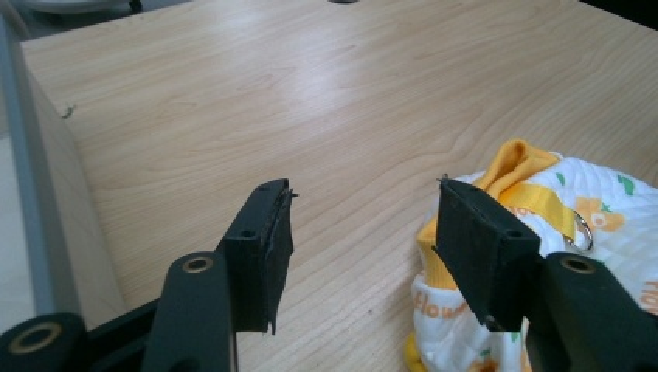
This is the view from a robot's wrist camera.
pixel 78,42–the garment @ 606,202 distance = 46.6 cm
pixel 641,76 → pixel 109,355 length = 45.5 cm
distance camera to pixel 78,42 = 33.9 cm
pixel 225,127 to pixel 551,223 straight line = 22.7 cm
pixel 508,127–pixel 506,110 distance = 2.3 cm
